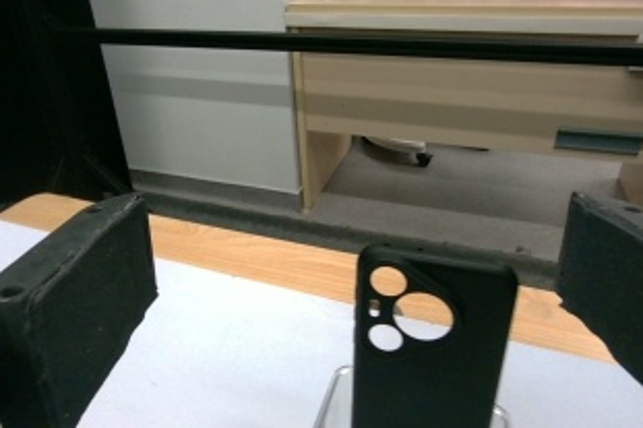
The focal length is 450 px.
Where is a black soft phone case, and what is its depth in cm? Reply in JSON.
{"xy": [426, 381], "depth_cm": 23.7}
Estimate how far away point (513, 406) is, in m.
0.321
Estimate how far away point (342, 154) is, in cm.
205.7
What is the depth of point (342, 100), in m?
1.470
